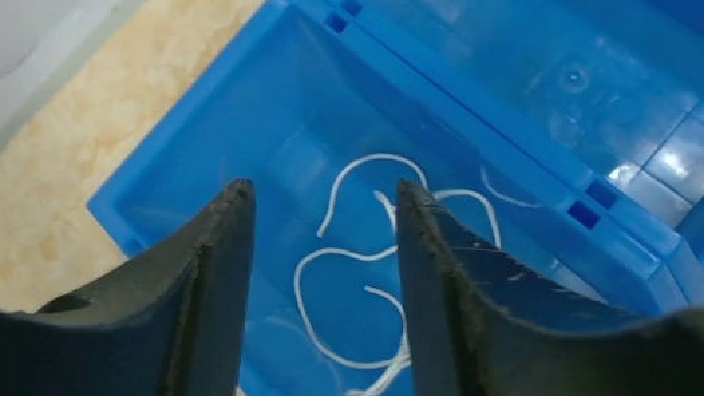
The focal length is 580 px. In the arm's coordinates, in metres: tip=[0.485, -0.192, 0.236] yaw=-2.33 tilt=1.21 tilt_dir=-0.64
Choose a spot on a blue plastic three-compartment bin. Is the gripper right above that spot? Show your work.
Blue plastic three-compartment bin: at (572, 24)
Going straight down, the gripper lands at: (435, 260)
Error right in the image ≈ 0.091 m
Error up in the image ≈ 0.138 m
Image right, in the arm's axes = (cos(yaw), sin(yaw)) = (cos(-2.33), sin(-2.33)) = (-0.688, -0.725)
Image up, in the arm's axes = (-sin(yaw), cos(yaw)) = (0.725, -0.688)
Move = error right × image right + error up × image up = 0.091 × (-0.688, -0.725) + 0.138 × (0.725, -0.688) = (0.037, -0.161) m
Goal = tip + move = (0.485, -0.192) + (0.037, -0.161) = (0.522, -0.353) m
Length of the move = √(0.037² + (-0.161)²) = 0.165 m
Lined up (within 0.02 m)? 0.165 ≥ 0.02, so no
